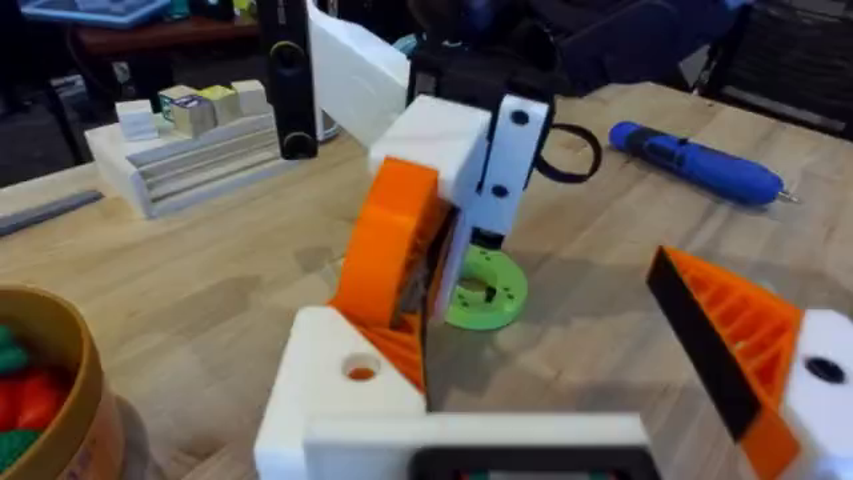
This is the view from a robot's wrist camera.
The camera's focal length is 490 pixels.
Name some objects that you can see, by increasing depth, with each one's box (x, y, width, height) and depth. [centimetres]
- brown bowl: [0, 287, 124, 193], 21.6 cm
- red toy: [0, 368, 67, 64], 24.7 cm
- green ring: [445, 245, 83, 86], 37.5 cm
- small wooden block: [116, 100, 43, 41], 47.0 cm
- small wooden block: [172, 95, 44, 42], 48.6 cm
- small wooden block: [159, 85, 40, 38], 50.0 cm
- small wooden block: [200, 85, 43, 40], 51.5 cm
- small wooden block: [232, 80, 39, 36], 53.5 cm
- blue electric screwdriver: [609, 121, 189, 86], 54.5 cm
- black chair: [697, 0, 156, 140], 142.5 cm

